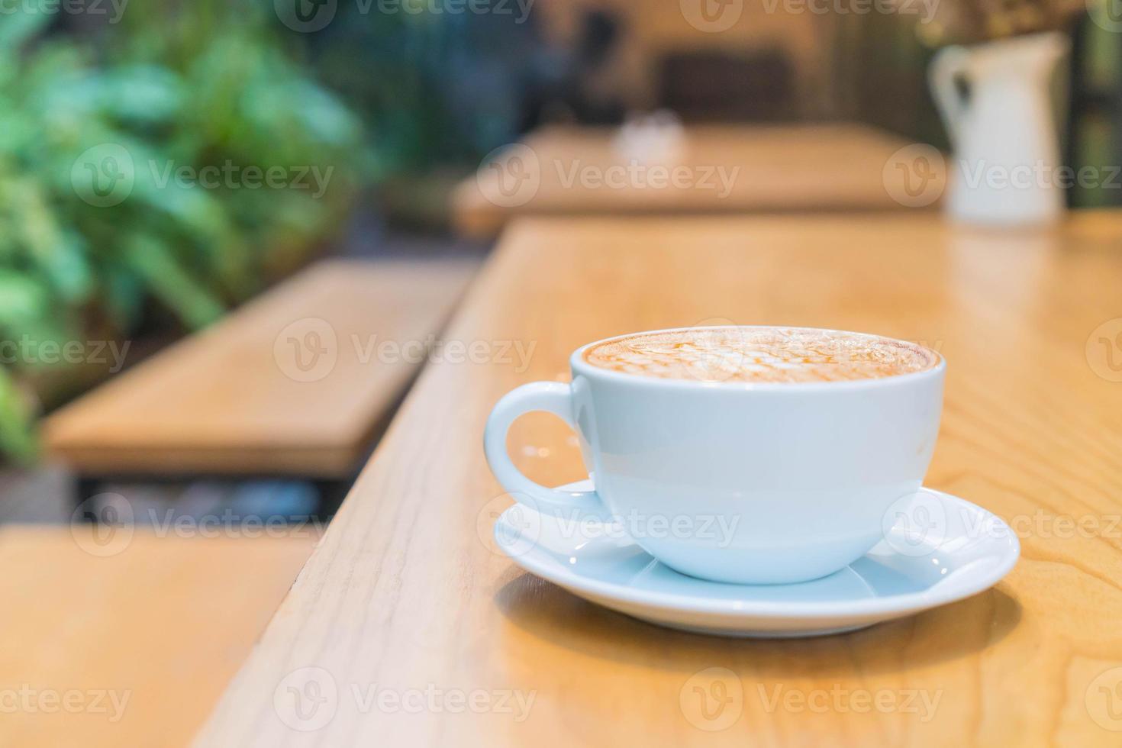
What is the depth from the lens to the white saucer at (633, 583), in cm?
37.9
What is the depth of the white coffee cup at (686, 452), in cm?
36.7
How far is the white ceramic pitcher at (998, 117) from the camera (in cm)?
154.7
